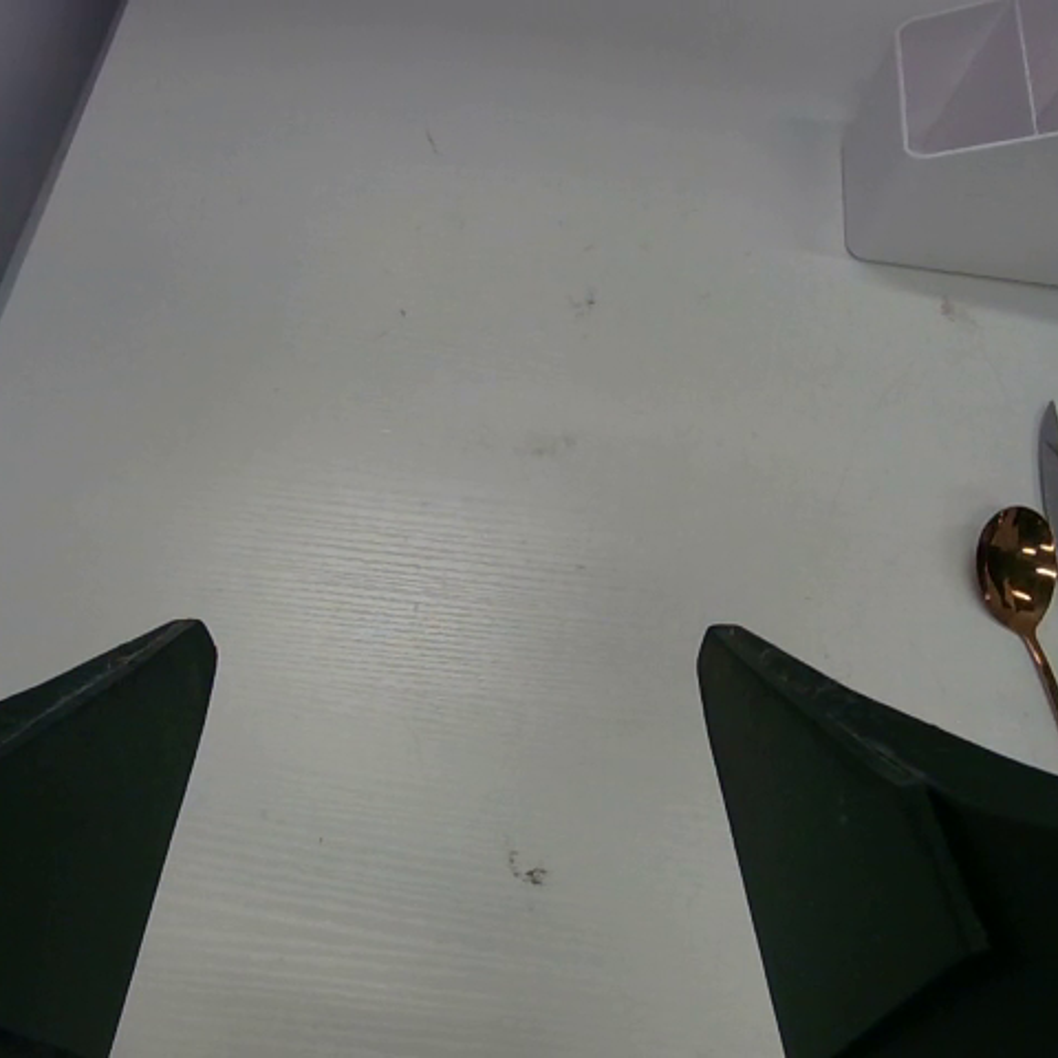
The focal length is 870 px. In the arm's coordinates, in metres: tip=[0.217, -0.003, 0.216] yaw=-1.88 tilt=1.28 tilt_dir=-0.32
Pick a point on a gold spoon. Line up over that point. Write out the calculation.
Gold spoon: pixel (1017, 567)
Going straight down, the gripper lands at: (444, 790)
Gap right in the image ≈ 0.242 m
Gap up in the image ≈ 0.092 m
Image right, in the arm's axes = (cos(yaw), sin(yaw)) = (cos(-1.88), sin(-1.88)) = (-0.304, -0.953)
Image up, in the arm's axes = (-sin(yaw), cos(yaw)) = (0.953, -0.304)
Move = gap right × image right + gap up × image up = 0.242 × (-0.304, -0.953) + 0.092 × (0.953, -0.304) = (0.014, -0.259) m
New position = tip + move = (0.217, -0.003) + (0.014, -0.259) = (0.231, -0.262) m
Distance to move = √(0.014² + (-0.259)²) = 0.259 m
Lined up to begin with (within 0.02 m)? 0.259 ≥ 0.02, so no
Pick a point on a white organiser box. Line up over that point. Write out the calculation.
White organiser box: pixel (1021, 144)
Going straight down, the gripper lands at: (444, 790)
Gap right in the image ≈ 0.246 m
Gap up in the image ≈ 0.265 m
Image right, in the arm's axes = (cos(yaw), sin(yaw)) = (cos(-1.88), sin(-1.88)) = (-0.304, -0.953)
Image up, in the arm's axes = (-sin(yaw), cos(yaw)) = (0.953, -0.304)
Move = gap right × image right + gap up × image up = 0.246 × (-0.304, -0.953) + 0.265 × (0.953, -0.304) = (0.178, -0.315) m
New position = tip + move = (0.217, -0.003) + (0.178, -0.315) = (0.395, -0.318) m
Distance to move = √(0.178² + (-0.315)²) = 0.362 m
Lined up to begin with (within 0.02 m)? 0.362 ≥ 0.02, so no
